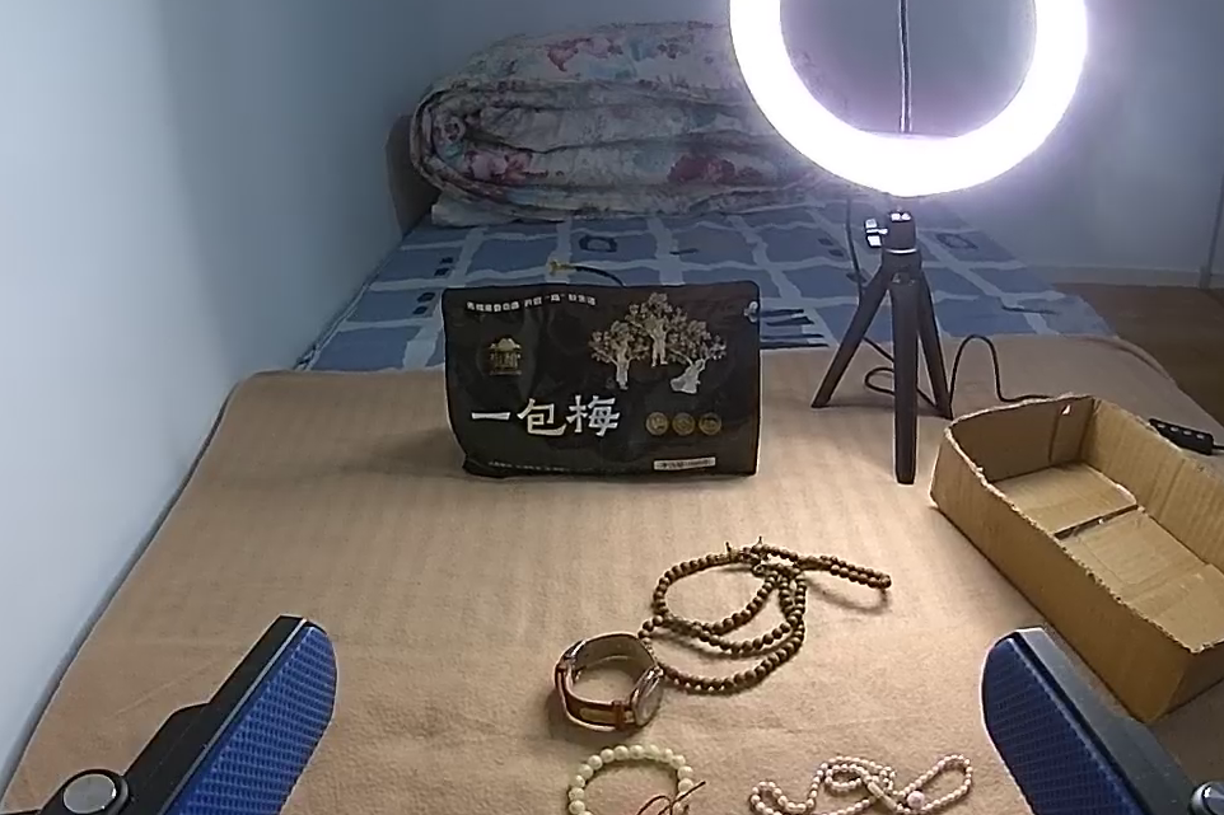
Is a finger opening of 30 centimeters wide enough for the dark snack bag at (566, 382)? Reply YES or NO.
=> YES
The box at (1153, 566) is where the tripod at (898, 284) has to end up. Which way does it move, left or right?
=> right
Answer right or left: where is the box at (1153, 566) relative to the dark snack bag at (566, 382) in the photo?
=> right
